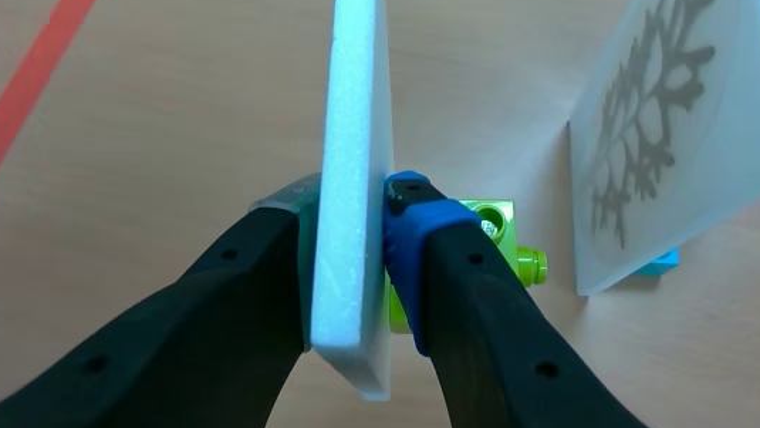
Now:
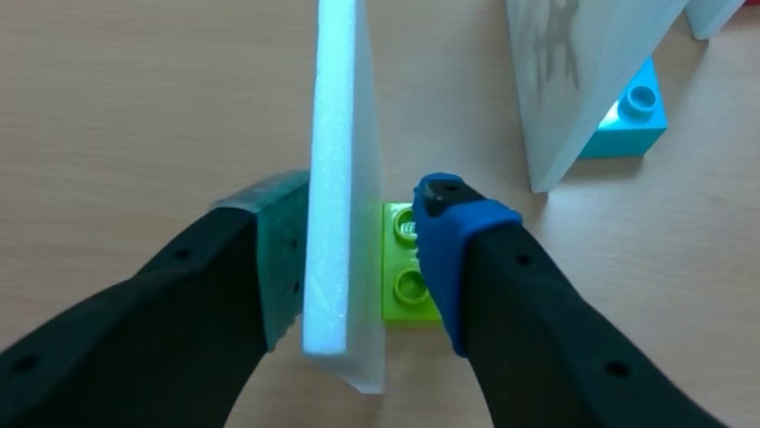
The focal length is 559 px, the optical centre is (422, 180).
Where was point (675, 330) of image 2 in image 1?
[669, 408]
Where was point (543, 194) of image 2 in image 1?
[585, 297]
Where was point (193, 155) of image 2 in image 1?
hidden
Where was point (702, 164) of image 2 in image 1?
[701, 288]
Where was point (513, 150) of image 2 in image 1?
[565, 260]
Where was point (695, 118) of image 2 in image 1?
[700, 253]
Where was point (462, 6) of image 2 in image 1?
[537, 144]
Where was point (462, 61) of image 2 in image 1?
[534, 188]
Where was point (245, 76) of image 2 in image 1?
hidden
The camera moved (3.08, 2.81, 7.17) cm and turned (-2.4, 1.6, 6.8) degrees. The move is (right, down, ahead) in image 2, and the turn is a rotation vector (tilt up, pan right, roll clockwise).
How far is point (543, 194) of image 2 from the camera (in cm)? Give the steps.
Match in image 1: (585, 297)
Lens distortion: small
With the camera's turn undone = (585, 297) rotated by (2.4, -1.6, -6.8) degrees = (578, 253)
Shift in y = 253 - 194 = 59 px
Pixels from centre = 253 - 180 = 73 px
Depth = (focal length * move down - pixels from centre * move ahead) / shift = (559 * 2.81 - 73 * 7.17) / 59 = (1570.79 - 523.41) / 59 = 1047.38 / 59 = 17.8 cm
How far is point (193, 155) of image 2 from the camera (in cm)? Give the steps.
Match in image 1: hidden, so can't triangulate
Depth: about 18.3 cm
